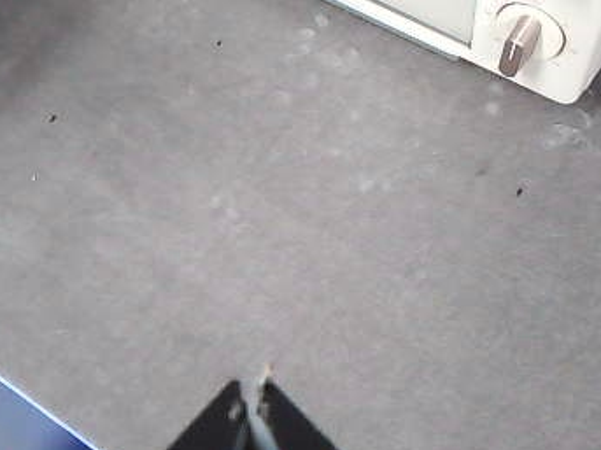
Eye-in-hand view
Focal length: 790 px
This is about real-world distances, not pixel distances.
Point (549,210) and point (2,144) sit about thirty-five centimetres from each other.
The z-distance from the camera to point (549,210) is forty-six centimetres.
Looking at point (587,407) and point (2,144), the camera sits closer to point (587,407).
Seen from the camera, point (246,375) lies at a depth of forty-four centimetres.
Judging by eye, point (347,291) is forty-five centimetres from the camera.
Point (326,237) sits forty-seven centimetres from the camera.
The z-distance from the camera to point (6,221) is fifty centimetres.
